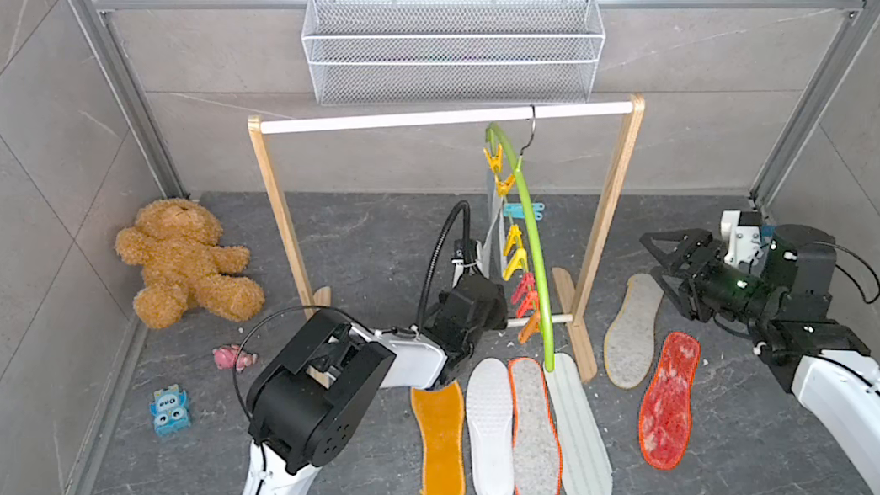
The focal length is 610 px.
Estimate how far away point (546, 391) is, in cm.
95.8
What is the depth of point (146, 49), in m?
1.012
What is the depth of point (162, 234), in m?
1.051
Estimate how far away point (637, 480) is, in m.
0.877
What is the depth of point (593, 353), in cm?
99.7
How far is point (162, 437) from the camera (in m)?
0.914
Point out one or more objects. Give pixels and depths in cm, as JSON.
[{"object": "white foam insole", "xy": [493, 437], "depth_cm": 90.8}, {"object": "red orange-edged insole", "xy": [667, 405], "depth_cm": 94.6}, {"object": "brown teddy bear", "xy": [178, 255], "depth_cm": 102.1}, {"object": "white wire mesh basket", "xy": [557, 57], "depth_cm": 89.6}]
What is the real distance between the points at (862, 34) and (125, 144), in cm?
124.5
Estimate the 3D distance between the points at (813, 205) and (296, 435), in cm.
103.5
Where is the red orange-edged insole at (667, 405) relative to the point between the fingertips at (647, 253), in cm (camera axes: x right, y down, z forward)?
7.0, 23.5, 11.8
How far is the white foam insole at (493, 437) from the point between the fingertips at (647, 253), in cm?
34.8
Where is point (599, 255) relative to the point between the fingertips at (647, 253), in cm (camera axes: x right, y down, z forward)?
-5.2, 0.3, 5.1
